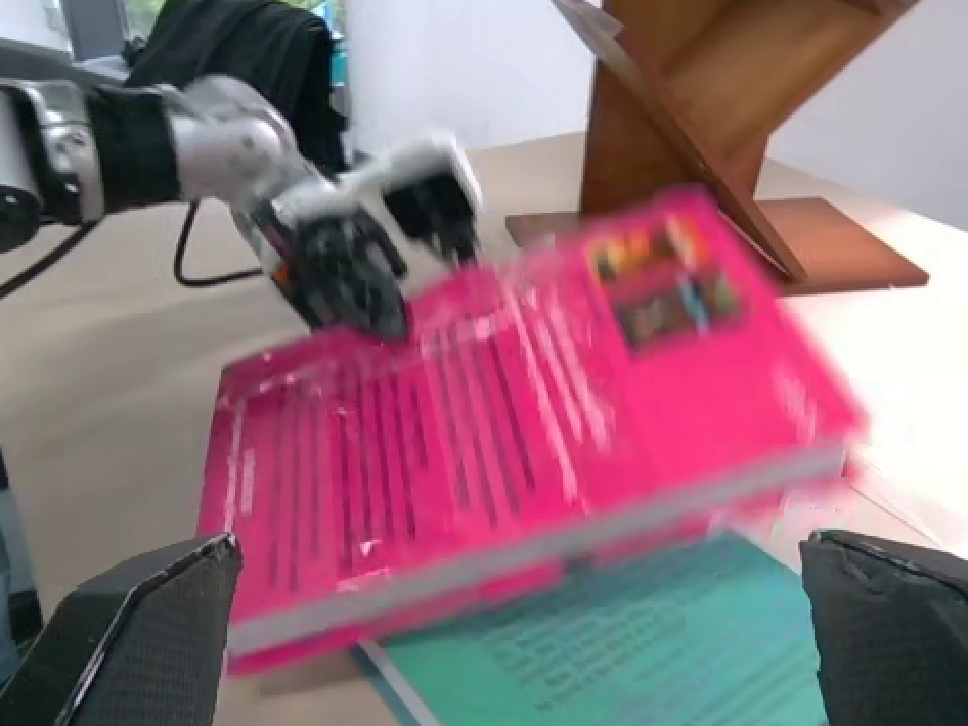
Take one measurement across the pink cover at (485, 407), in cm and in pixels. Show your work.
Real size ≈ 24.1 cm
Edge pixels: (203, 499), (781, 311)
Apparent size = √((781 - 203)² + (499 - 311)²) = 608 px
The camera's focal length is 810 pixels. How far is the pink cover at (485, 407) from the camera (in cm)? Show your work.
Depth = focal length × real size / apparent size = 810 × 24.1 / 608 = 32.1 cm
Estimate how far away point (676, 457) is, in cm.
28.3
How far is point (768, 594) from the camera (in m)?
0.335
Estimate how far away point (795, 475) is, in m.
0.278
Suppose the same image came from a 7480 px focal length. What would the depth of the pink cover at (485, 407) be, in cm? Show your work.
Depth = focal length × real size / apparent size = 7480 × 24.1 / 608 = 296.5 cm
